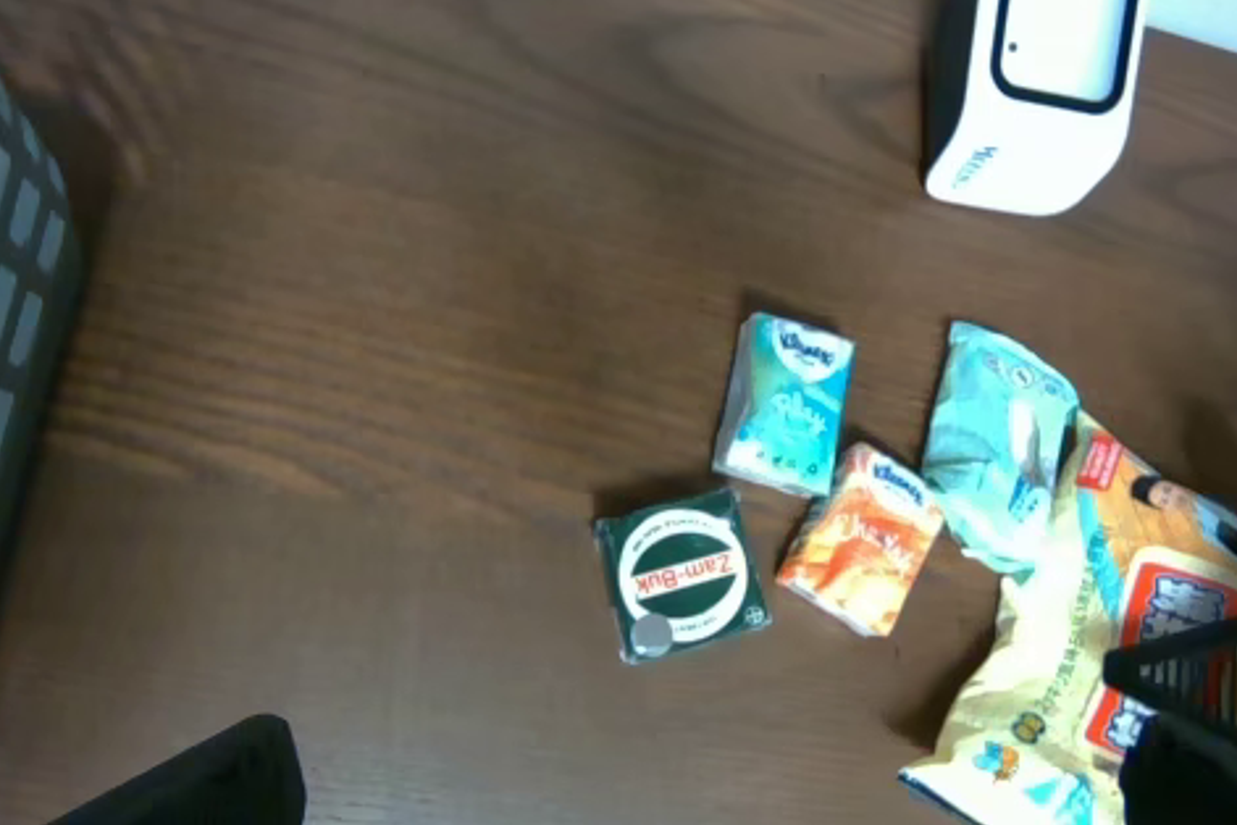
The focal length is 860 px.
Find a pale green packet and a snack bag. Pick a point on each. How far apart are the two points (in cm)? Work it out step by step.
Pale green packet: at (1004, 408), depth ≈ 40.3 cm
Snack bag: at (870, 529), depth ≈ 37.7 cm
Difference in the image plane ≈ 8.8 cm
Depth difference = 40.3 − 37.7 = 2.6 cm
Total distance = √(difference in the image plane² + depth difference²) = √(8.8² + 2.6²) = 9.2 cm
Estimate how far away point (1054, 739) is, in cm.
35.7
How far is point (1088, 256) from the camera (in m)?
0.47
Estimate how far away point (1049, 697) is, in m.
0.37
